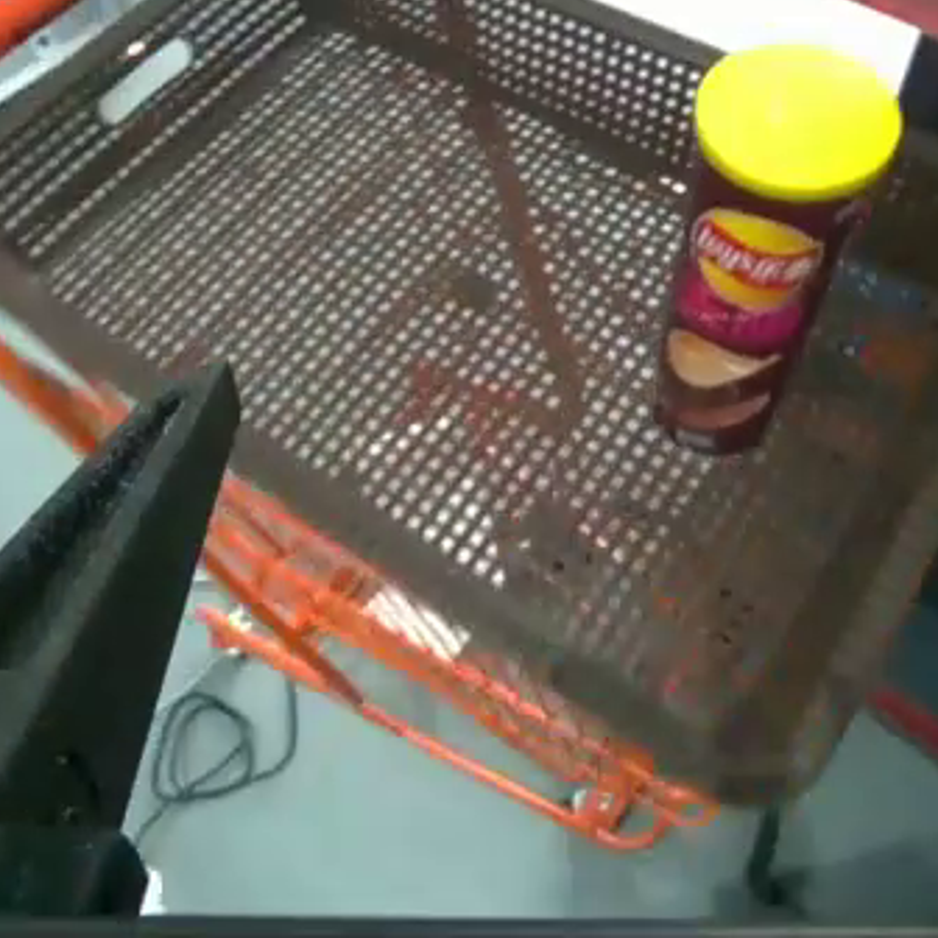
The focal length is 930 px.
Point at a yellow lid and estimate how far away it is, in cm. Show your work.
Position in the image: (794, 110)
Endpoints: (696, 122), (900, 122)
Size in the image = 900 − 696 = 204 px
Real size ≈ 7.1 cm
Depth = focal length × real size ÷ size in the image = 930 × 7.1 ÷ 204 = 32.4 cm
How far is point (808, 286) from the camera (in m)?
0.366
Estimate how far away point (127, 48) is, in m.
0.540
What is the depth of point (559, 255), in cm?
56.3
